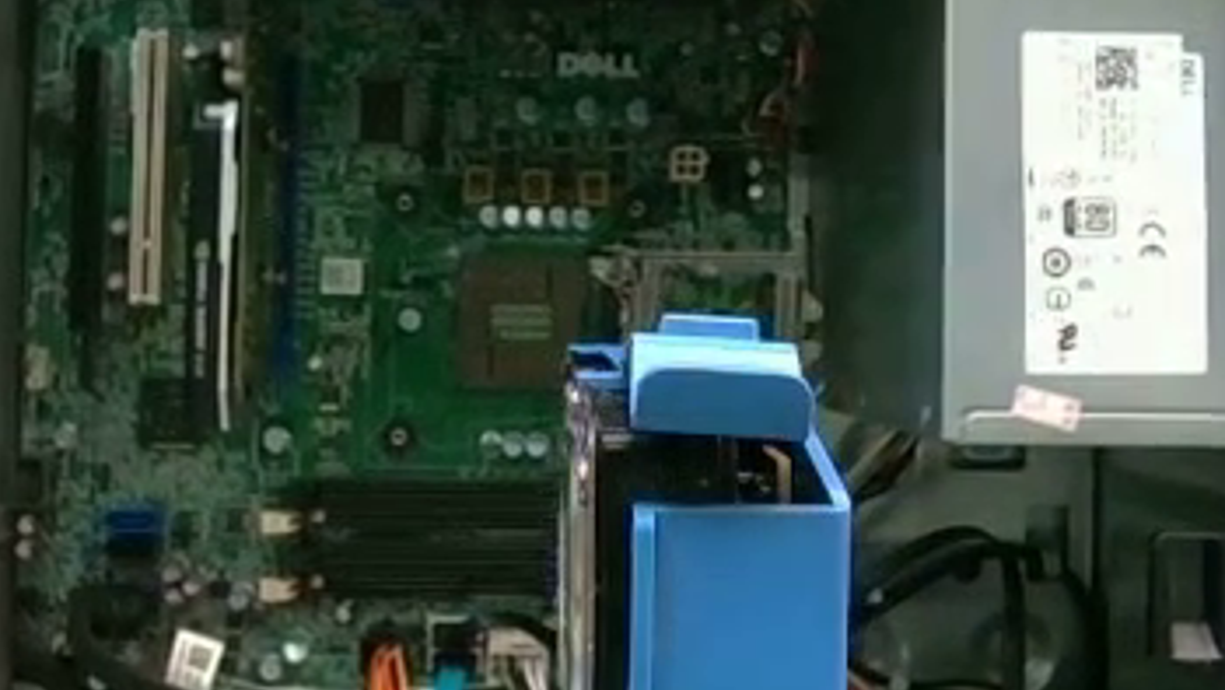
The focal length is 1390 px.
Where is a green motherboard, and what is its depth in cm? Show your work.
Location: (334, 194)
Edge pixels: (31, 286), (804, 314)
Apparent span = √((804 - 31)² + (314 - 286)²) = 774 px
Real span ≈ 24.5 cm
Depth = focal length · real span / apparent span = 1390 · 24.5 / 774 = 44.0 cm
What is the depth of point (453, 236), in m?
0.446
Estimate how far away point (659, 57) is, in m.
0.452
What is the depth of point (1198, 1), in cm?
31.9
